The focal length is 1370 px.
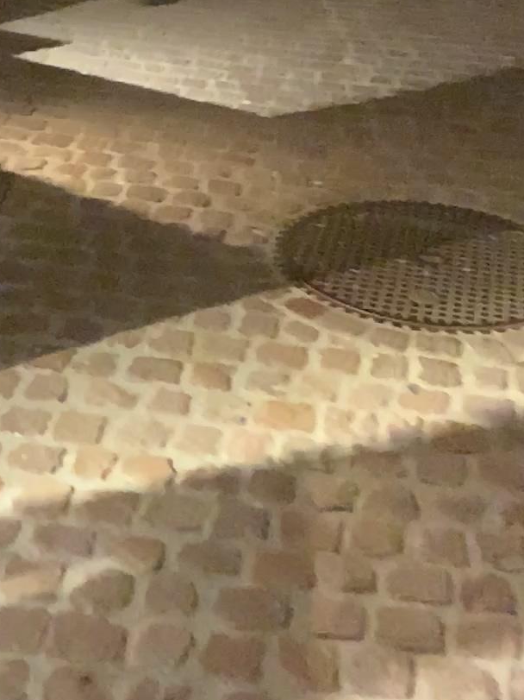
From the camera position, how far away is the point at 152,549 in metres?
2.17

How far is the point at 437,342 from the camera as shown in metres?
2.81

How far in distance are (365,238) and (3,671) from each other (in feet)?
5.31

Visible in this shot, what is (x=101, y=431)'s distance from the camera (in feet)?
8.01

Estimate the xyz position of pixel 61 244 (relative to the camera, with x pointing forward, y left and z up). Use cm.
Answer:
(310, 45, 24)

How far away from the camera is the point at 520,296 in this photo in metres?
3.01

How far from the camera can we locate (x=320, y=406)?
8.42 ft

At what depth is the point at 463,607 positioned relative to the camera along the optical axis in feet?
6.82

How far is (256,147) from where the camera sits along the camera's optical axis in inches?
147

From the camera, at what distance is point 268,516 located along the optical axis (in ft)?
7.41

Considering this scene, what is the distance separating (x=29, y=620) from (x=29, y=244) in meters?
1.27

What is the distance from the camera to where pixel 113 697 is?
1875 millimetres

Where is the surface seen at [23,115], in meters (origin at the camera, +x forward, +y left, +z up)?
(3.86, 0.68, 0.67)

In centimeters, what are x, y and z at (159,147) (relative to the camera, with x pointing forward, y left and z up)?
(369, 28, 55)
